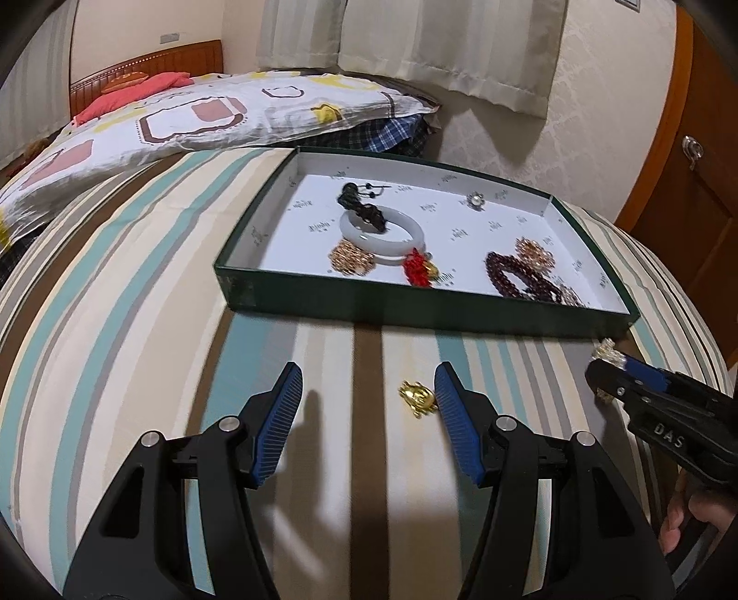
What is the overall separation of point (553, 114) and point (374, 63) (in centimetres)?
66.3

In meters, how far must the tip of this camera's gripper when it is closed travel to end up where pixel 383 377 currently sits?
0.019

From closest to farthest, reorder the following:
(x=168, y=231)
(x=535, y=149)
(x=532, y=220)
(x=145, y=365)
1. (x=145, y=365)
2. (x=168, y=231)
3. (x=532, y=220)
4. (x=535, y=149)

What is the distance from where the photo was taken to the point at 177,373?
127 millimetres

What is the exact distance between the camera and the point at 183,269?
178mm

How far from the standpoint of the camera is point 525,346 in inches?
6.79

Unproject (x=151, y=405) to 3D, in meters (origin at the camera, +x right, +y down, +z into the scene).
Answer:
(-0.115, 0.056, 0.110)

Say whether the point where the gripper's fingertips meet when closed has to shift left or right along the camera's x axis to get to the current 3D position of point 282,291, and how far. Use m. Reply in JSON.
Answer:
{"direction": "left", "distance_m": 0.046}

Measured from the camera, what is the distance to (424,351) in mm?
161

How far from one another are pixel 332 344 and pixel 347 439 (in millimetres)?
54

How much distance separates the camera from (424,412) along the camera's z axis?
135mm

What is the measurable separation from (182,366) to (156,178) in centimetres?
32.0

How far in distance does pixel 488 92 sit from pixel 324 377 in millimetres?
913

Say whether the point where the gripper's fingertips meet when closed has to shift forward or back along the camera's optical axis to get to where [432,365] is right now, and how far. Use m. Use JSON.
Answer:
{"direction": "forward", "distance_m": 0.024}

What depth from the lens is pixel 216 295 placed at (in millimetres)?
168

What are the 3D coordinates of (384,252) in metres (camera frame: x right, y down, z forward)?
(0.011, -0.032, 0.200)

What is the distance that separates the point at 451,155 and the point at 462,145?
0.214 feet

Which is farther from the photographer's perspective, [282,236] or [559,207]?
[559,207]

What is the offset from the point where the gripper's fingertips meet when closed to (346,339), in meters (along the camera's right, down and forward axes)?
(-0.012, -0.011, 0.029)

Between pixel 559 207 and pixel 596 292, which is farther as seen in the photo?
pixel 559 207

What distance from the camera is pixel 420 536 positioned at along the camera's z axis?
0.090m

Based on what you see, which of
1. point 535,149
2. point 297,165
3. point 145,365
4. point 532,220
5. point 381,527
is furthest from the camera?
point 535,149

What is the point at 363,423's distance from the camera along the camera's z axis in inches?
5.03

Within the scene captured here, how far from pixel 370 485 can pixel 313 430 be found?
0.037 meters

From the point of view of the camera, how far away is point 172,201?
24.2cm

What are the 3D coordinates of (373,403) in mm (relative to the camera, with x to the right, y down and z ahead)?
(2, 52, 135)

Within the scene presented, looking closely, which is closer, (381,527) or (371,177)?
(381,527)
